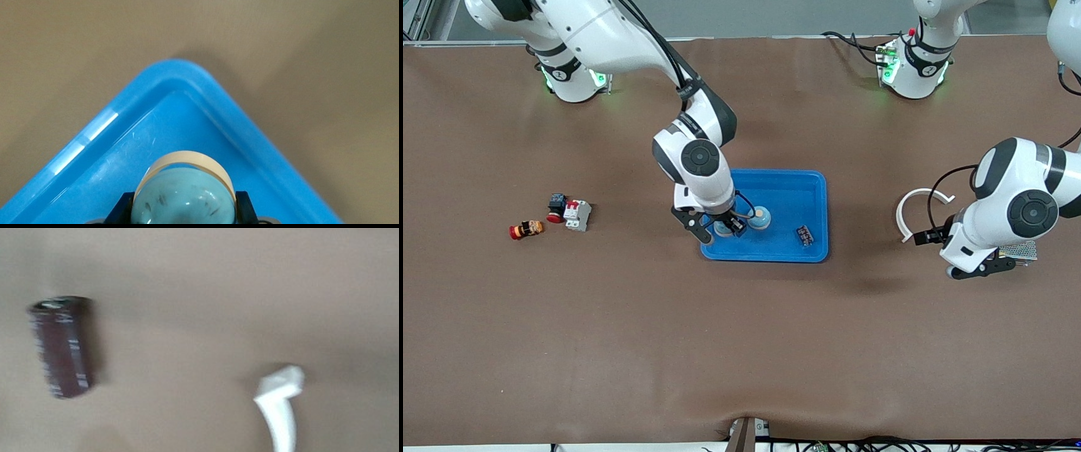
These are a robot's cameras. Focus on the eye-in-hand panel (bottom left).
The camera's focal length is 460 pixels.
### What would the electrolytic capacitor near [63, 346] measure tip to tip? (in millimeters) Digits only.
65

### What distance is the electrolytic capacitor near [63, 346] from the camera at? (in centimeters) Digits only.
29.0

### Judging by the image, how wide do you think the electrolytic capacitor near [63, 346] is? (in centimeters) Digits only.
3.6

